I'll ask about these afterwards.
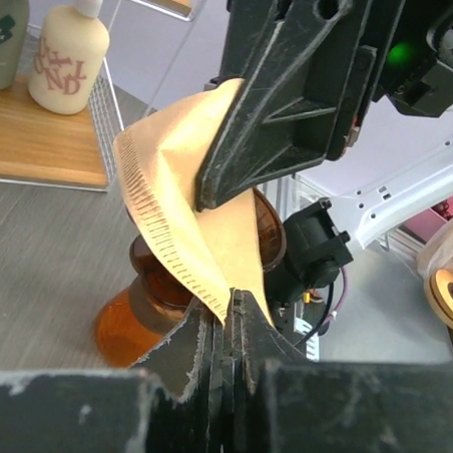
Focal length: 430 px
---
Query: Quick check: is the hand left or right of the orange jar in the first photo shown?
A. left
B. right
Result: B
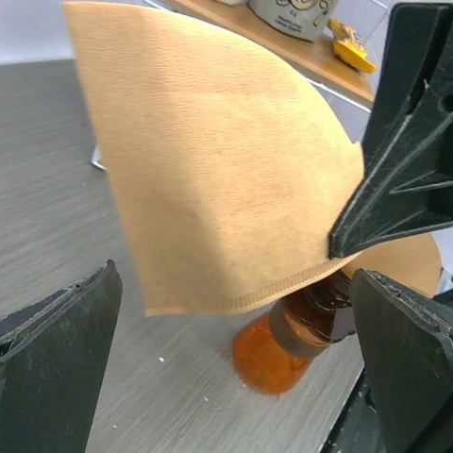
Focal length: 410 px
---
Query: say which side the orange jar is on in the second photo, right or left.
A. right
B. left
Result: A
